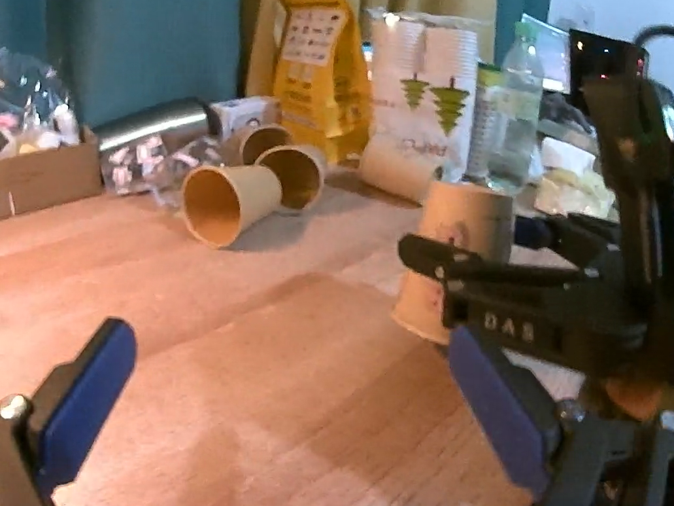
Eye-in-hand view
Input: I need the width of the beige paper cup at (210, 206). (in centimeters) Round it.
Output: 9 cm
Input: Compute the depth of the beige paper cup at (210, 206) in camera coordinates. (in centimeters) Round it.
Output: 37 cm
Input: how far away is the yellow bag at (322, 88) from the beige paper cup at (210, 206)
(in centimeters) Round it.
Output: 26 cm
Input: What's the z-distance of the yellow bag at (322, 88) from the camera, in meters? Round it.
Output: 0.53 m
